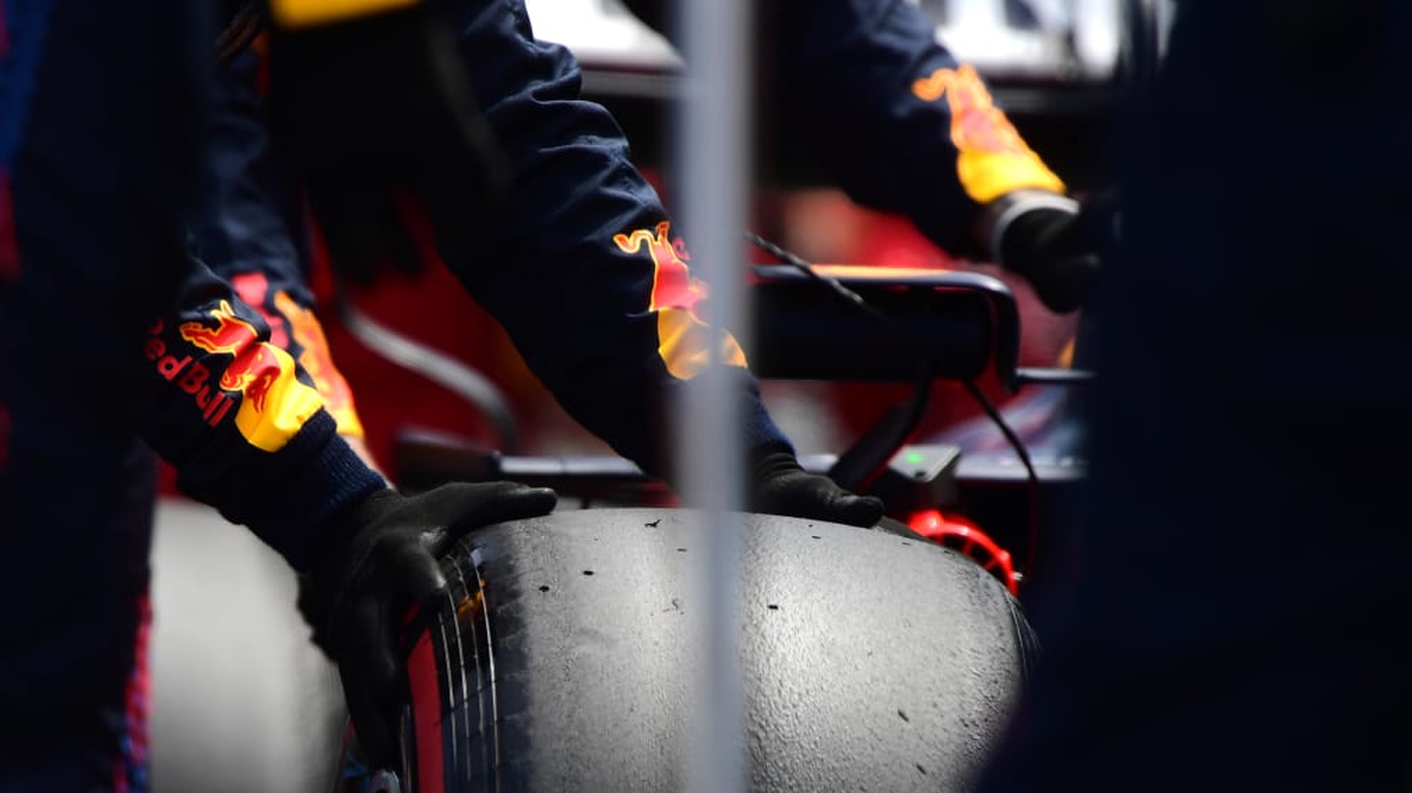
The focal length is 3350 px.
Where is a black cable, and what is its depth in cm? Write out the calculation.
Pixel: (922, 386)
Edges: (753, 232), (1039, 514)
Apparent size = sqrt((1039 - 753)**2 + (514 - 232)**2) = 402 px
Actual size ~ 31.5 cm
Depth = focal length * actual size / apparent size = 3350 * 31.5 / 402 = 262.5 cm
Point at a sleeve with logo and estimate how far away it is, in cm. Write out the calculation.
Pixel: (245, 420)
Edges: (172, 305), (317, 529)
Apparent size = sqrt((317 - 172)**2 + (529 - 305)**2) = 267 px
Actual size ~ 19.5 cm
Depth = focal length * actual size / apparent size = 3350 * 19.5 / 267 = 244.7 cm
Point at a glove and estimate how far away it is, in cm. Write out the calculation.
Pixel: (394, 582)
Edges: (340, 676), (458, 483)
Apparent size = sqrt((458 - 340)**2 + (676 - 483)**2) = 226 px
Actual size ~ 15.4 cm
Depth = focal length * actual size / apparent size = 3350 * 15.4 / 226 = 228.3 cm
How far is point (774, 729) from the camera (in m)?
2.005
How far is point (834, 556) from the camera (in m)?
2.131
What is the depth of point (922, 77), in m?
3.160
